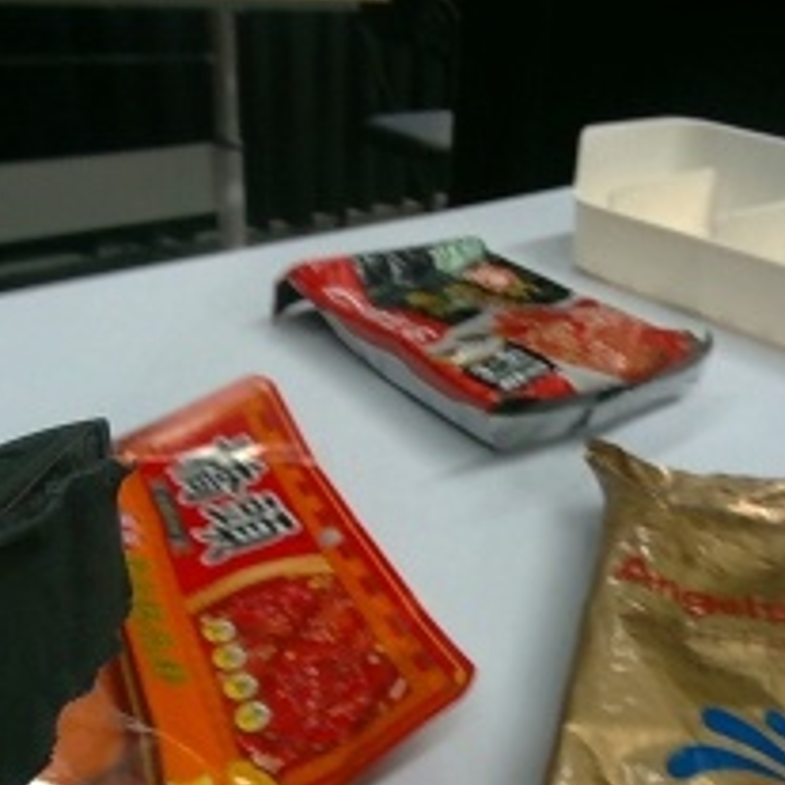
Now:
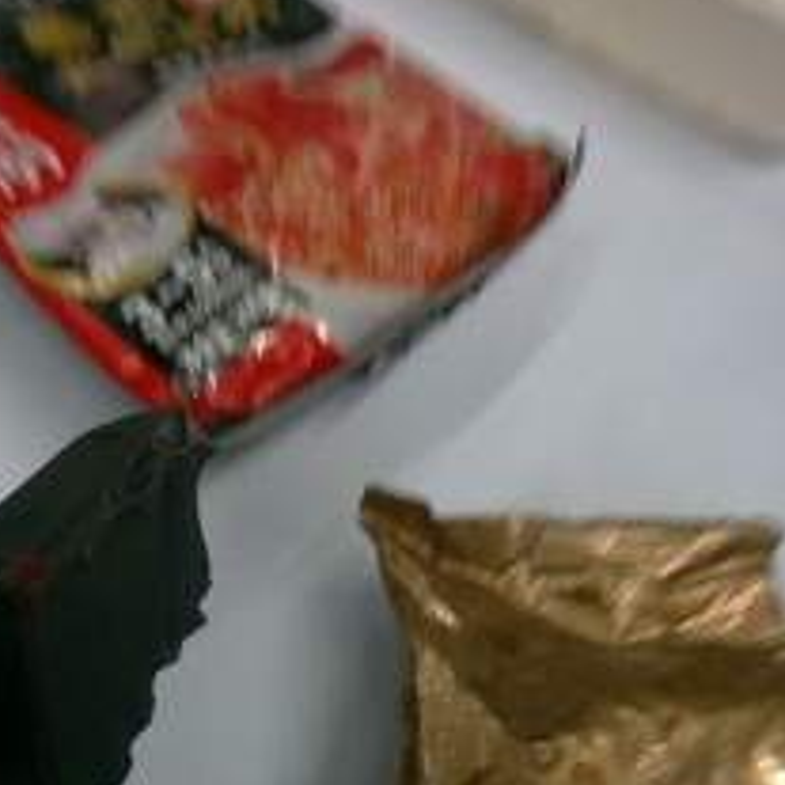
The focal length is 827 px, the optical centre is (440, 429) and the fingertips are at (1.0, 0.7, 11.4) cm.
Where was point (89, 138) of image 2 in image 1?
[447, 325]
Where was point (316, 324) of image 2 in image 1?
[567, 378]
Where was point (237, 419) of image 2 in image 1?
[527, 404]
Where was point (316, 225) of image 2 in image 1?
[565, 346]
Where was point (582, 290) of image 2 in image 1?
[717, 419]
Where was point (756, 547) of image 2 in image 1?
out of view
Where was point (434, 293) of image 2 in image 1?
[626, 380]
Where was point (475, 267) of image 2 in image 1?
[650, 375]
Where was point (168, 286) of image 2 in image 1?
[494, 361]
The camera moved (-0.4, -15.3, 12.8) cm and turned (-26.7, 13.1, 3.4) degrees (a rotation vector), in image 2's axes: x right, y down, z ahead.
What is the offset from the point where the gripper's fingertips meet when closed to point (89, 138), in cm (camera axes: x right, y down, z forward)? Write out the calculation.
Same point in image 1: (447, 325)
Lens distortion: small
With the camera's turn undone = (447, 325) rotated by (26.7, -13.1, -3.4) degrees = (212, -132)
Disparity in y = -132 - 138 = -270 px
Pixels from centre = -132 - 429 = -561 px
Depth = (focal length * move down - pixels from centre * move ahead) / disparity = (827 * (-15.3) - (-561) * 12.8) / (-270) = (-12653.1 - (-7180.8)) / (-270) = -5472.3 / (-270) = 20.3 cm
Right of the camera = (x - centre x) * depth / focal length = (89 - 440) * 20.3 / 827 = -8.6 cm
Down from the camera = (y - centre y) * depth / focal length = (138 - 429) * 20.3 / 827 = -7.1 cm
From the fingertips = (right, down, depth) - fingertips = (-8.6, -7.1, 20.3) - (1.0, 0.7, 11.4) = (-9.6, -7.8, 8.9) cm
Between the fingers? no
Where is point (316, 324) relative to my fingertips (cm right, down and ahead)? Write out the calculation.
Same point in image 1: (567, 378)
Lens distortion: small
With the camera's turn undone = (567, 378) rotated by (26.7, -13.1, -3.4) degrees = (361, -55)
Disparity in y = -55 - 324 = -379 px
Pixels from centre = -55 - 429 = -484 px
Depth = (focal length * move down - pixels from centre * move ahead) / disparity = (827 * (-15.3) - (-484) * 12.8) / (-379) = (-12653.1 - (-6195.2)) / (-379) = -6457.9 / (-379) = 17.0 cm
Right of the camera = (x - centre x) * depth / focal length = (316 - 440) * 17.0 / 827 = -2.5 cm
Down from the camera = (y - centre y) * depth / focal length = (324 - 429) * 17.0 / 827 = -2.2 cm
From the fingertips = (right, down, depth) - fingertips = (-2.5, -2.2, 17.0) - (1.0, 0.7, 11.4) = (-3.5, -2.9, 5.6) cm
Between the fingers? no
